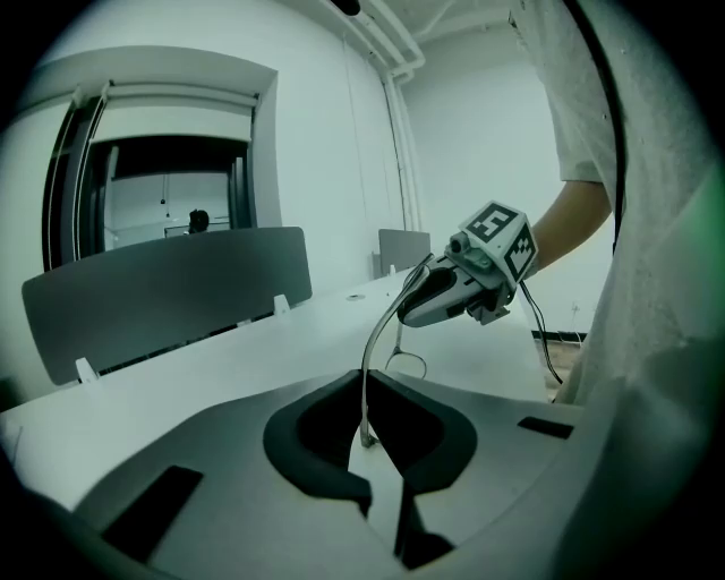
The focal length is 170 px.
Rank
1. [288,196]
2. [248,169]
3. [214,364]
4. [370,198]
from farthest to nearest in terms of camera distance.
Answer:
[370,198] > [248,169] > [288,196] > [214,364]

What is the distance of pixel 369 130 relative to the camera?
3.148ft

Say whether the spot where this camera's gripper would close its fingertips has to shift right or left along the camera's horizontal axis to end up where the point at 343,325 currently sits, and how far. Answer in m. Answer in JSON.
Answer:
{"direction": "left", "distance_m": 0.053}

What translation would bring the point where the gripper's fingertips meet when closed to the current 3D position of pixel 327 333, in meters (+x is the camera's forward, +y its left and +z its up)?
(0.242, 0.084, -0.044)

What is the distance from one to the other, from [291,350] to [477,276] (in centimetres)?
31.8

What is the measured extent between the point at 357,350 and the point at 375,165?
1.21 m

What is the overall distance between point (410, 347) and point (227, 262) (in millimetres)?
462

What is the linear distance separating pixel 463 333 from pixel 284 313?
47.0 cm

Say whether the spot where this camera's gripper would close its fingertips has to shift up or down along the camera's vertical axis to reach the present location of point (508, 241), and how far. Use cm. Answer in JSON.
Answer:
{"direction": "up", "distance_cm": 10.2}

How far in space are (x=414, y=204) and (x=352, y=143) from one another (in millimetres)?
722

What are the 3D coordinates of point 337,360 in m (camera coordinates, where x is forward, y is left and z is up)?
(0.258, 0.042, -0.116)

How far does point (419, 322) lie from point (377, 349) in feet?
0.35

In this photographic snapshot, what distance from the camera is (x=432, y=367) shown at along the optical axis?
0.22 m

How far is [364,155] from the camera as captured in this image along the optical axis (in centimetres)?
91.9

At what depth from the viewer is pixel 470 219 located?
0.681ft

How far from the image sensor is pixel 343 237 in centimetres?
82.0

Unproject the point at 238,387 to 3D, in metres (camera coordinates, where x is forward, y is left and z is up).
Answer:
(0.194, 0.181, -0.145)

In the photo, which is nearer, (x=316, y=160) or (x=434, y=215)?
(x=316, y=160)

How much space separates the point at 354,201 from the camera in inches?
34.03

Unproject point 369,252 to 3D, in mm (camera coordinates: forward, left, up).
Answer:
(997, -37, 213)

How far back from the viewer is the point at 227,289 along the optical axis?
0.37m

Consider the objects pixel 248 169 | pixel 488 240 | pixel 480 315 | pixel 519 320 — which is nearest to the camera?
pixel 488 240

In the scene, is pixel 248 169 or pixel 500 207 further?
pixel 248 169

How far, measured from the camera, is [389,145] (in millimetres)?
1184

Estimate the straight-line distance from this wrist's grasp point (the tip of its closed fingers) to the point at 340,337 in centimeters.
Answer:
23.4

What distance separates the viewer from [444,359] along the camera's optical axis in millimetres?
228

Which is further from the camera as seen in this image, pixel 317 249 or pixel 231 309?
pixel 317 249
